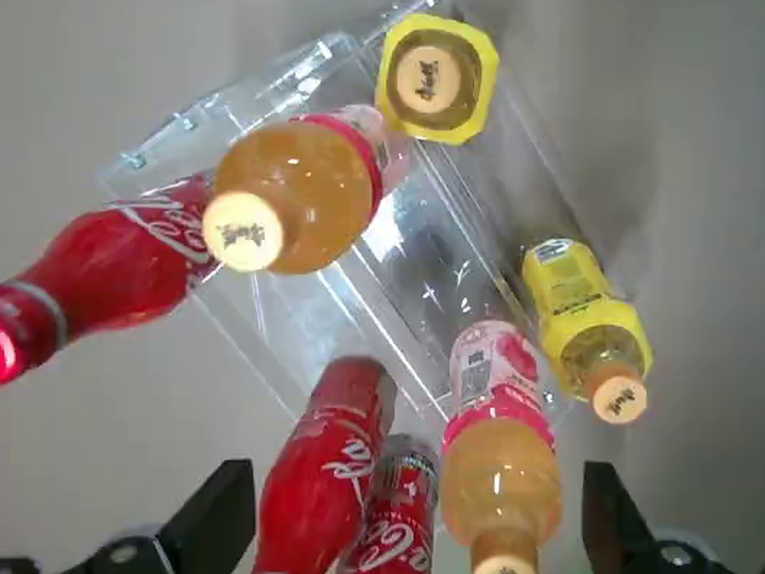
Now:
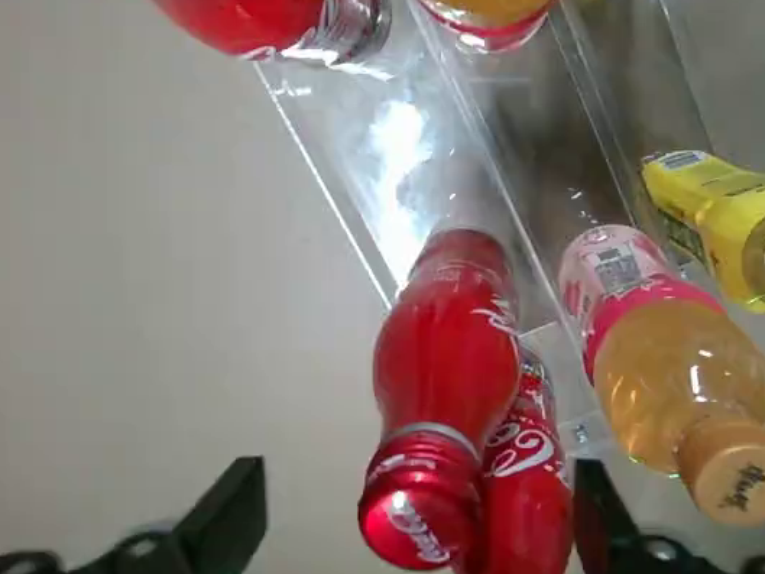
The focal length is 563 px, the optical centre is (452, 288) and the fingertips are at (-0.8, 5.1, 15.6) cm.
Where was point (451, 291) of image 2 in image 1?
[312, 447]
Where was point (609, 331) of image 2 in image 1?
[453, 442]
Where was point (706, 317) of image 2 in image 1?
[516, 433]
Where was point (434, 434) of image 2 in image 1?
out of view
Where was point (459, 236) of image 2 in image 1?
[341, 372]
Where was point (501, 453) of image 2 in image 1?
[368, 550]
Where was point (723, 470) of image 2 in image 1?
[490, 570]
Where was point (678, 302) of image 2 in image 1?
[498, 422]
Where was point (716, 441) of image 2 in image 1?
[487, 549]
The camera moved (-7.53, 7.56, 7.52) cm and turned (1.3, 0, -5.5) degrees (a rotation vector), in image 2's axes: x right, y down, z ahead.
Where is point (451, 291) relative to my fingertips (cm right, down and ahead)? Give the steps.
Same point in image 1: (312, 447)
Lens distortion: small
With the camera's turn undone = (312, 447) rotated by (-1.3, 0, 5.5) degrees = (296, 447)
Disparity in y = 447 - 291 = 156 px
Pixels from centre = 447 - 288 = 159 px
Depth = (focal length * move down - pixels from centre * move ahead) / disparity = (563 * 7.56 - 159 * 7.52) / 156 = (4256.28 - 1195.68) / 156 = 3060.6 / 156 = 19.6 cm
Right of the camera = (x - centre x) * depth / focal length = (451 - 452) * 19.6 / 563 = 0.0 cm
Down from the camera = (y - centre y) * depth / focal length = (291 - 288) * 19.6 / 563 = 0.1 cm
Offset = (right, down, depth) - fingertips = (0.0, 0.1, 19.6) - (-0.8, 5.1, 15.6) = (0.8, -5.0, 4.0) cm
Would the fingertips close on that exact spot? no
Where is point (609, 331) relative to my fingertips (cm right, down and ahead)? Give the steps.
Same point in image 1: (453, 442)
Lens distortion: small
With the camera's turn undone = (453, 442) rotated by (-1.3, 0, 5.5) degrees = (438, 455)
Disparity in x = 438 - 609 = -171 px
Pixels from centre = 438 - 452 = -14 px
Depth = (focal length * move right - pixels from centre * move ahead) / disparity = (563 * (-7.53) - (-14) * 7.52) / (-171) = (-4239.39 - (-105.28)) / (-171) = -4134.11 / (-171) = 24.2 cm
Right of the camera = (x - centre x) * depth / focal length = (609 - 452) * 24.2 / 563 = 6.7 cm
Down from the camera = (y - centre y) * depth / focal length = (331 - 288) * 24.2 / 563 = 1.8 cm
Offset = (right, down, depth) - fingertips = (6.7, 1.8, 24.2) - (-0.8, 5.1, 15.6) = (7.5, -3.3, 8.6) cm
Would the fingertips close on that exact spot? no
